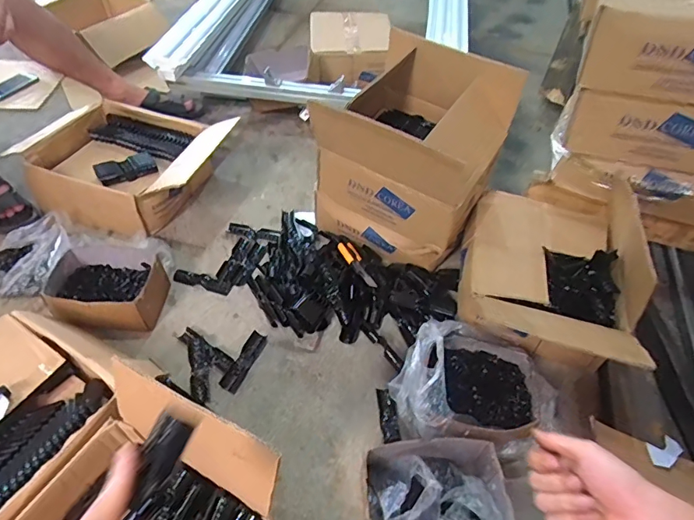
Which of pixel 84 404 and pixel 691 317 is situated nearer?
pixel 84 404

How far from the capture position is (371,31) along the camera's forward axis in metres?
1.522

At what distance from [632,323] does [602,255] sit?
15.0 cm

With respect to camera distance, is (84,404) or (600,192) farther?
(600,192)

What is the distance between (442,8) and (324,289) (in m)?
1.111

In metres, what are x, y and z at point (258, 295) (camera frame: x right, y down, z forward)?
(-0.187, 0.074, 1.000)

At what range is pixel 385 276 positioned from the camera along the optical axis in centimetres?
102.4

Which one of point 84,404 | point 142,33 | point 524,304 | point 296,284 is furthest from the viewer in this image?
point 142,33

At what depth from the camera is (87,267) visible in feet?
3.301

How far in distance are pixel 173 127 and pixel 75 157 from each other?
0.250 meters

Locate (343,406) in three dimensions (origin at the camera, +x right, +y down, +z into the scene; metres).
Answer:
(-0.006, 0.268, 0.869)

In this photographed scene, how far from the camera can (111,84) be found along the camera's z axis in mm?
1301

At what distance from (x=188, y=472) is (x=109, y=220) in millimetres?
658

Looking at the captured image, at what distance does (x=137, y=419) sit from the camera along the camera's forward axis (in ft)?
2.181

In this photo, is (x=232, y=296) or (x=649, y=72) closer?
(x=649, y=72)

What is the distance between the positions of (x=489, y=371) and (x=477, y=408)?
2.95 inches

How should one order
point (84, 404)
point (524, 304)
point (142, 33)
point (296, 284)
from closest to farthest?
point (84, 404) → point (524, 304) → point (296, 284) → point (142, 33)

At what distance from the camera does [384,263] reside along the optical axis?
1.082 m

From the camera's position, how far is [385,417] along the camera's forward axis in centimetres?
85.7

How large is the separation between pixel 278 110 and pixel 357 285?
72.6 cm

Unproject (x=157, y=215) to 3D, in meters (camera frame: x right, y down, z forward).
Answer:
(-0.434, -0.102, 1.088)

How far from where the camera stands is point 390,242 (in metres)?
1.015

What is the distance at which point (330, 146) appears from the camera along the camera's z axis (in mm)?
910
